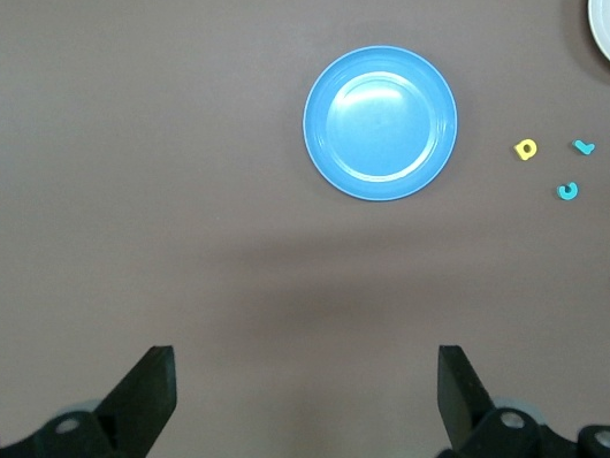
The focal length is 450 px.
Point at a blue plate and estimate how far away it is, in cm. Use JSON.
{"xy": [380, 123], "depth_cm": 58.6}
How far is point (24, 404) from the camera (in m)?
0.629
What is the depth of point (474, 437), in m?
0.101
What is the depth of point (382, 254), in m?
0.612
